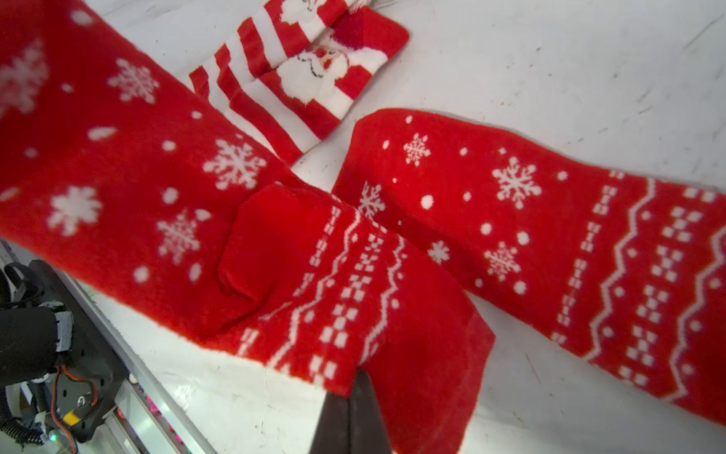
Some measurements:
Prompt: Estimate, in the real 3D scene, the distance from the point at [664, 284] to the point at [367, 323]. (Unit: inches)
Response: 5.0 inches

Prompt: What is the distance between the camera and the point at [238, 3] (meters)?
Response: 0.252 meters

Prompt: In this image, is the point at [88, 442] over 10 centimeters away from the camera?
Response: yes

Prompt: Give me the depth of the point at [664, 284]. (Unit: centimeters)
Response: 12.4 centimeters

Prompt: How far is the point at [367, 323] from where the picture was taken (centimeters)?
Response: 9.2 centimeters

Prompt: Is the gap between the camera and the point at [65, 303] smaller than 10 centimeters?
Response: no

